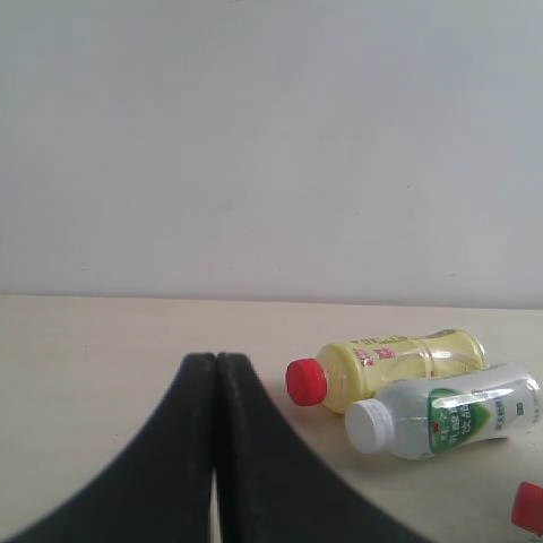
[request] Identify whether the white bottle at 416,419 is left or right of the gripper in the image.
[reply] Right.
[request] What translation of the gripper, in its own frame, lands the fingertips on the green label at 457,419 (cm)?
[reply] Right by 19.1 centimetres, down by 21.3 centimetres, forward by 26.9 centimetres.
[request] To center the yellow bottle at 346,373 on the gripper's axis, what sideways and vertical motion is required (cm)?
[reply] Right by 11.4 centimetres, down by 20.4 centimetres.
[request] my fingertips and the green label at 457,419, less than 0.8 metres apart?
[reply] Yes.
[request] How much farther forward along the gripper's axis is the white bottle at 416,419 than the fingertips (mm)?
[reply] Around 260 millimetres.
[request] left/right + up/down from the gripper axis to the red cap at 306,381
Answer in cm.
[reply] Right by 7.8 centimetres, down by 21.2 centimetres.
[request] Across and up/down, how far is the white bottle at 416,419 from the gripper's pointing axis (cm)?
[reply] Right by 15.5 centimetres, down by 20.7 centimetres.
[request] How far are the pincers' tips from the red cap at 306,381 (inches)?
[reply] Around 15.3 inches.
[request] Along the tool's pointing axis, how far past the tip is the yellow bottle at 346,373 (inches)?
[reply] Around 12.5 inches.
